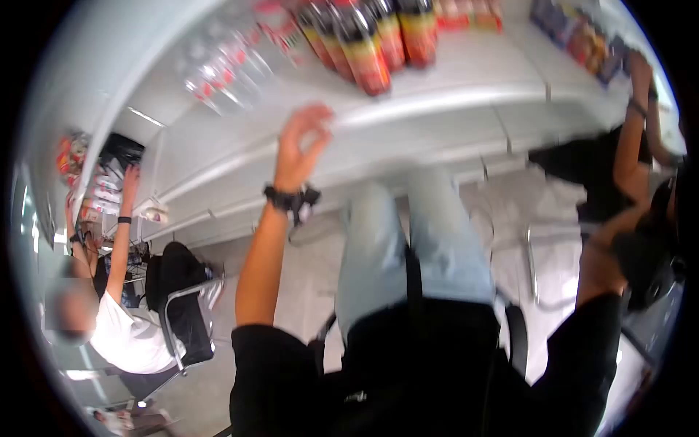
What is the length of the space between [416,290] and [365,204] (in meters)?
0.26

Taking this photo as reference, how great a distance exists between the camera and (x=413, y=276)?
0.45 m

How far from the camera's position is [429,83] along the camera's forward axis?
366mm

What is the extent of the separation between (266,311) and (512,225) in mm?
1140

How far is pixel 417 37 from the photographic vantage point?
282 millimetres

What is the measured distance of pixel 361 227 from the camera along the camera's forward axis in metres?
0.57

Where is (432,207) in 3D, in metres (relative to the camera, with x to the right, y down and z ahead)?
(0.188, -0.011, 0.512)

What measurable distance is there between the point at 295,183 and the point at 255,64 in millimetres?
355

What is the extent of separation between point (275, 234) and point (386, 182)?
1.132 ft

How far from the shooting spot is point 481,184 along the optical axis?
0.93 m

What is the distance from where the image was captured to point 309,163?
0.32 m

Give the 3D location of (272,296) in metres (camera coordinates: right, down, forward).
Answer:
(-0.147, 0.153, 0.366)

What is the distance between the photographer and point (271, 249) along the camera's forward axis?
1.136 ft

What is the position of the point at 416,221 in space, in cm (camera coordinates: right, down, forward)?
(15.9, 2.4, 54.9)

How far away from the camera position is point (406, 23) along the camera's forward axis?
0.26 meters

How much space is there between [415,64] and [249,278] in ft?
1.61

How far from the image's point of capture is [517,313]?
1.171 ft
